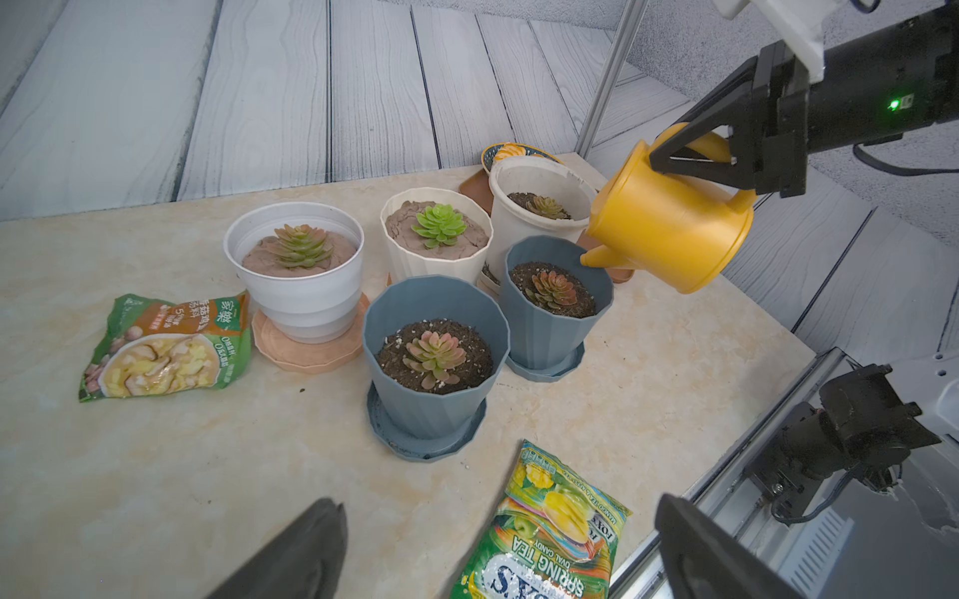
Operator: Looking down from my wrist, is the blue pot at [421, 298] off to my left?
Robot: Yes.
Operator: Tool tip moves 24 inches along its heading. Still short of the blue pot at [421, 298] afterwards?
Robot: No.
Operator: Does the soil at [474, 371] lie on the left-hand or right-hand side of the gripper?
Robot: Left.
Operator: how far left or right do the fingers have to go to be in line with the succulent at [437, 352]
Don't use digits.
Robot: Left: two inches.
Operator: How far past the fingertips, in the pointing direction, is the succulent at [437, 352]? Don't use digits.
Robot: Nine inches.
